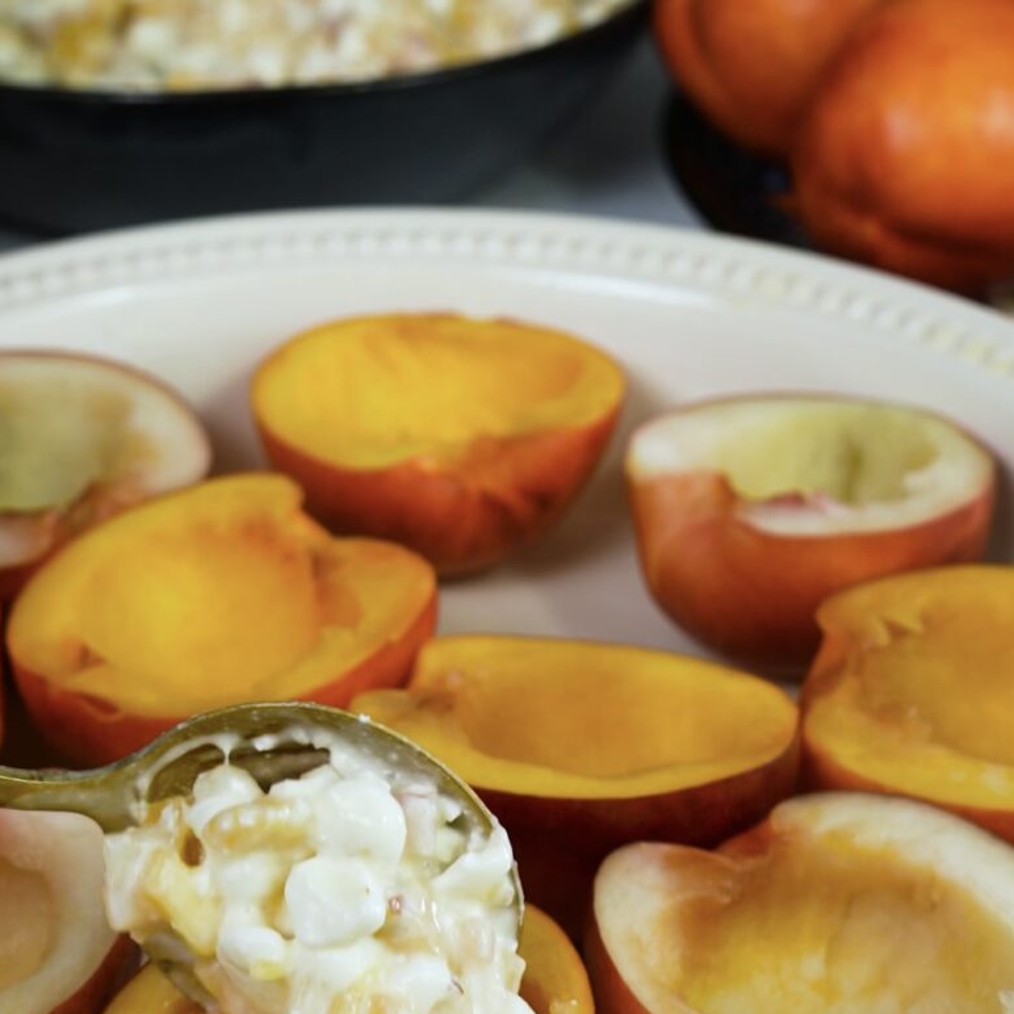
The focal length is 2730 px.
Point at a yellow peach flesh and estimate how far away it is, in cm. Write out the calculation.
Location: (583, 696)
Edges: (357, 702), (790, 729)
Apparent span = sqrt((790 - 357)**2 + (729 - 702)**2) = 434 px
Real span ~ 6.8 cm
Distance from the camera = focal length * real span / apparent span = 2730 * 6.8 / 434 = 42.8 cm
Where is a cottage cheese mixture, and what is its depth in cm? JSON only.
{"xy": [334, 948], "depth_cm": 34.2}
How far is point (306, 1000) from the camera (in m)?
0.342
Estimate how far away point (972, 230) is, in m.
0.563
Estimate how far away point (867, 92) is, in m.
0.557
